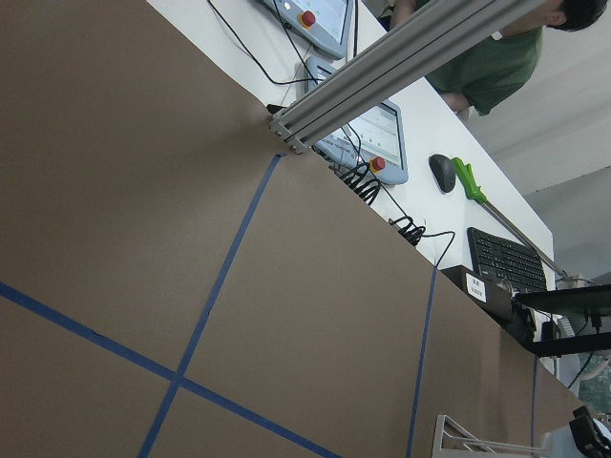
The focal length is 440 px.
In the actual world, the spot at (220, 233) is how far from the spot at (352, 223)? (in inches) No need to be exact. 10
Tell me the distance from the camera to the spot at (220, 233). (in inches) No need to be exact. 22
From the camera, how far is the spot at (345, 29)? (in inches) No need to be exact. 40
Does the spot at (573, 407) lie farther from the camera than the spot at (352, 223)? yes
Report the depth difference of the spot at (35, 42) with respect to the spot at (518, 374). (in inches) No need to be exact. -20
